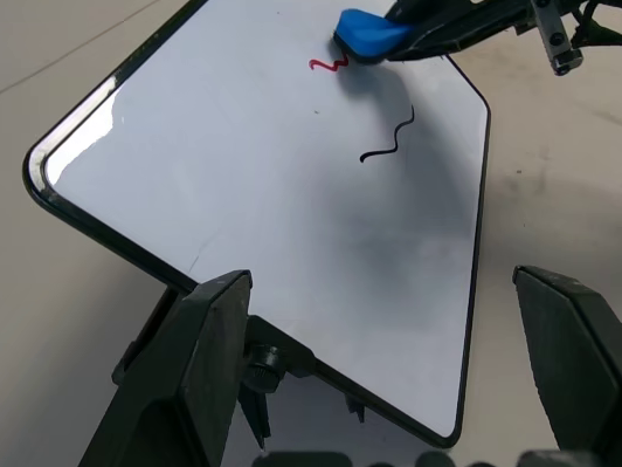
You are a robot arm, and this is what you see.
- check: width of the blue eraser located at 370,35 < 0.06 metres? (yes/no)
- Yes
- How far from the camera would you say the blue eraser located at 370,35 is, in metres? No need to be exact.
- 0.25 metres
